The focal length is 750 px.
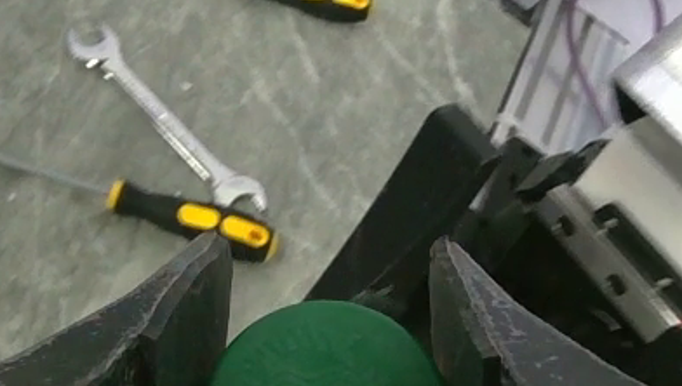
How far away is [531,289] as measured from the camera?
22.0cm

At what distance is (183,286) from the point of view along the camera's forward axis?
0.114m

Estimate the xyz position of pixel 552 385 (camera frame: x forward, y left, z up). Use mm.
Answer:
(79, -22, -20)

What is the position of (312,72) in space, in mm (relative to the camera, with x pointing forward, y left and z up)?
(559, 21, 90)

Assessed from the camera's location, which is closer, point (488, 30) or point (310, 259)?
point (310, 259)

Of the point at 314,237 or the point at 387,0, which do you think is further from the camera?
the point at 387,0

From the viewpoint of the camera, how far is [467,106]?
24.00 inches

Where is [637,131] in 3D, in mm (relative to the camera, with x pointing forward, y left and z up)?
(184, -74, 15)

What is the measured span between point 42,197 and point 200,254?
1.143 ft

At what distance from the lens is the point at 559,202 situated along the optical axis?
0.636 feet

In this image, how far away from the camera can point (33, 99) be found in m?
0.465

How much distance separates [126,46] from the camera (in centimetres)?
50.4

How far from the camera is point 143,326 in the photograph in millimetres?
98

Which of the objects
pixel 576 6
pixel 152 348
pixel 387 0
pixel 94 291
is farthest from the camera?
pixel 576 6

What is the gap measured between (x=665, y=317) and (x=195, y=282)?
12.2 cm

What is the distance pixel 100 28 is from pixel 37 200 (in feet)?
0.420

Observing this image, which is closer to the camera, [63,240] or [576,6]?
[63,240]

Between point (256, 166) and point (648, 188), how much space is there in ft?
1.150

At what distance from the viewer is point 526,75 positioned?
25.70 inches

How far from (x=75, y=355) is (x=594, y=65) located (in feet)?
2.221

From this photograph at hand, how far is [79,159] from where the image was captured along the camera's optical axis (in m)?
0.462

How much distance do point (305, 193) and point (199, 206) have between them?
0.087 m

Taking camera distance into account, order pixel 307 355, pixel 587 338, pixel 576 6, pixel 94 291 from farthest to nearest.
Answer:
pixel 576 6, pixel 94 291, pixel 587 338, pixel 307 355
